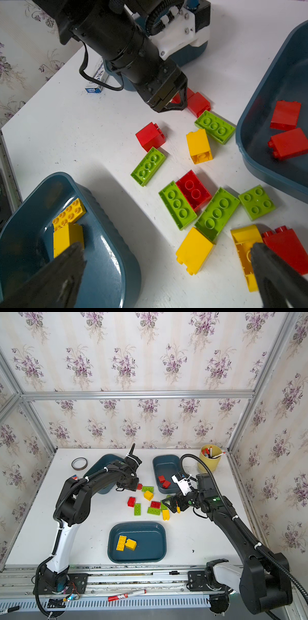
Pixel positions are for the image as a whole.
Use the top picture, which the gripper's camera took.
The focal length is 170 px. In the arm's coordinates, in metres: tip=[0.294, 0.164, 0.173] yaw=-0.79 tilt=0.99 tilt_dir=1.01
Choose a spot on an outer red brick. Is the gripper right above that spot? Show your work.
Outer red brick: at (289, 250)
Where the gripper would land: (202, 249)
Gap right in the picture: about 0.091 m
Gap up in the picture: about -0.002 m
Picture right, in the arm's axes = (cos(yaw), sin(yaw)) = (cos(-0.79), sin(-0.79)) = (0.704, -0.710)
Picture up, in the arm's axes = (-sin(yaw), cos(yaw)) = (0.710, 0.704)
Move = gap right * picture right + gap up * picture up = 0.091 * (0.704, -0.710) + (-0.002) * (0.710, 0.704) = (0.063, -0.066) m
Target = tip + move = (0.294, 0.164) + (0.063, -0.066) = (0.357, 0.098) m
Distance to move = sqrt(0.063^2 + (-0.066)^2) = 0.091 m
Lined up (within 0.02 m)? 0.091 >= 0.02, so no
